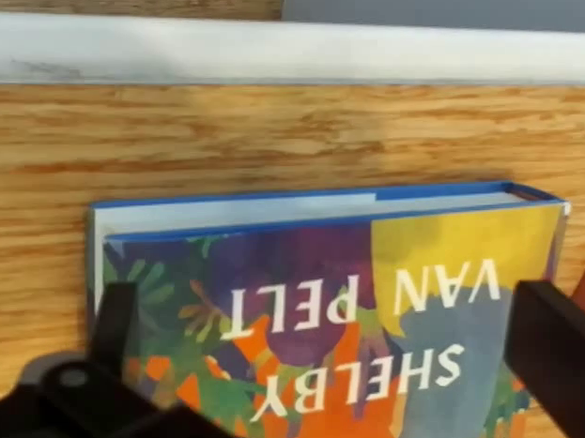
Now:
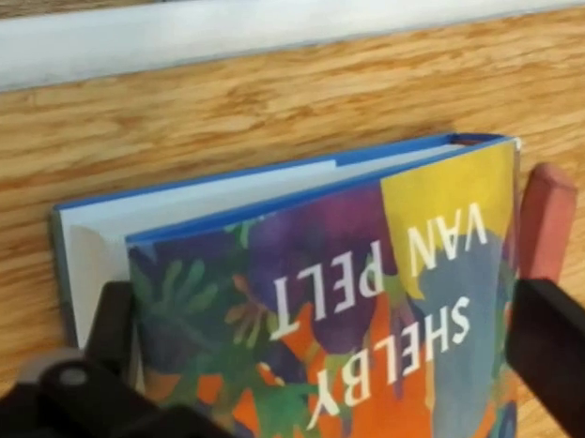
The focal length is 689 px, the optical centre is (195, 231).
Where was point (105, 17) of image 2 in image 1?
[202, 28]
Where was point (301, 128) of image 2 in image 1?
[369, 162]
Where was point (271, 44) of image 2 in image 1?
[357, 77]
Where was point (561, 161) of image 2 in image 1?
out of view
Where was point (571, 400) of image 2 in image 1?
on the gripper
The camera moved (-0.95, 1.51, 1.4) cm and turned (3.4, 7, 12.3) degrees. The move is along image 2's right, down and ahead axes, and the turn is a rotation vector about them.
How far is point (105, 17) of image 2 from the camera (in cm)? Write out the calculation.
Match in image 1: (202, 28)
Lens distortion: small
Corrected for the turn = (202, 28) rotated by (-3.4, -7, -12.3) degrees = (80, 82)
Disparity in y = 82 - 17 = 65 px
Pixels from centre = 82 - 231 = -149 px
Depth = (focal length · move down - pixels from centre · move ahead) / disparity = (689 · 1.51 - (-149) · 1.4) / 65 = (1040.39 - (-208.6)) / 65 = 1248.99 / 65 = 19.2 cm
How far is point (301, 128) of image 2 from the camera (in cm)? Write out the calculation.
Match in image 1: (369, 162)
Lens distortion: small
Corrected for the turn = (369, 162) rotated by (-3.4, -7, -12.3) degrees = (268, 178)
Disparity in y = 178 - 128 = 50 px
Pixels from centre = 178 - 231 = -53 px
Depth = (focal length · move down - pixels from centre · move ahead) / disparity = (689 · 1.51 - (-53) · 1.4) / 50 = (1040.39 - (-74.2)) / 50 = 1114.59 / 50 = 22.3 cm
